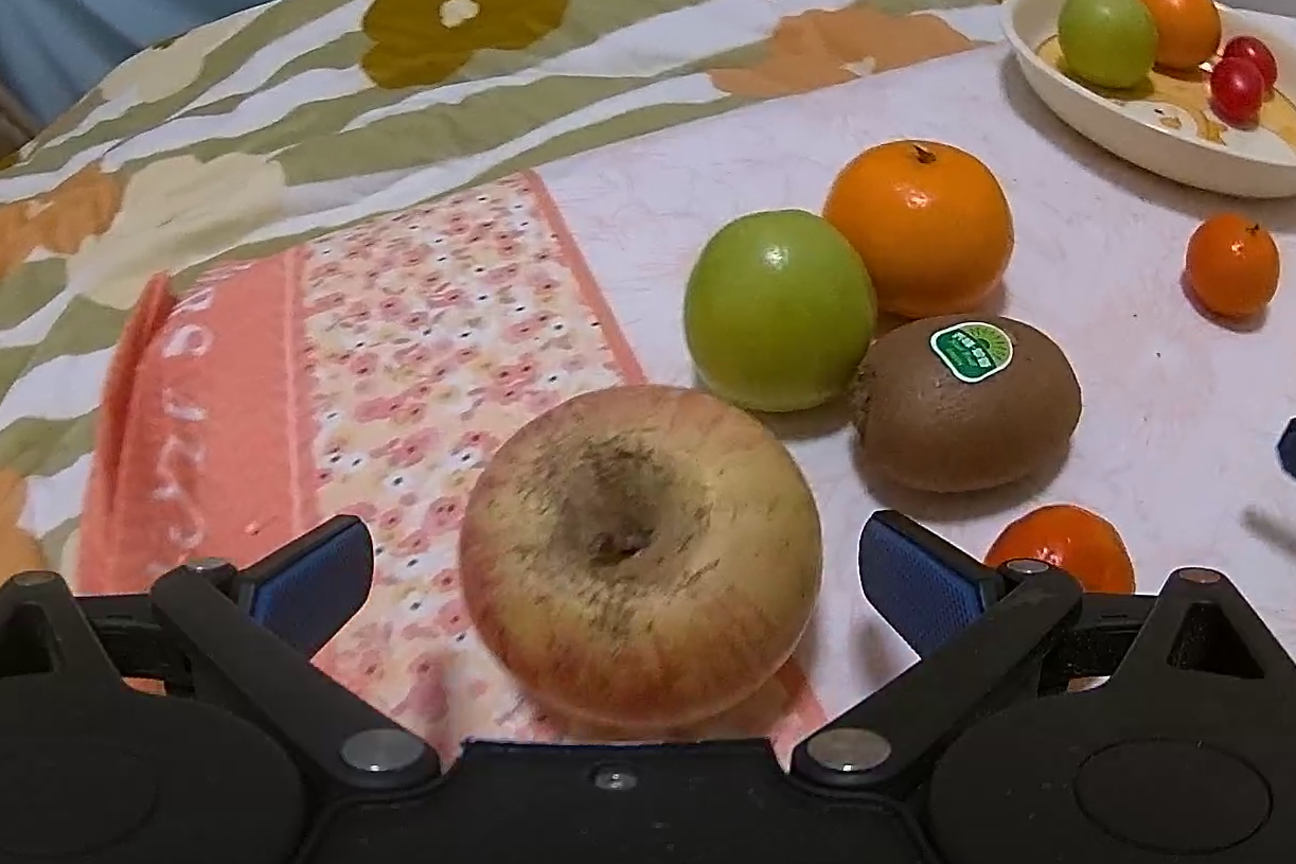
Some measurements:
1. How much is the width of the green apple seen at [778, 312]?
5.3 cm
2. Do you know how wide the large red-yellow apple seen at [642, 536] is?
6.8 cm
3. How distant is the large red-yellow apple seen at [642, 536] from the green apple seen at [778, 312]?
8.2 cm
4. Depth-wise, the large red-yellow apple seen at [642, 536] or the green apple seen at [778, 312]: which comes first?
the large red-yellow apple
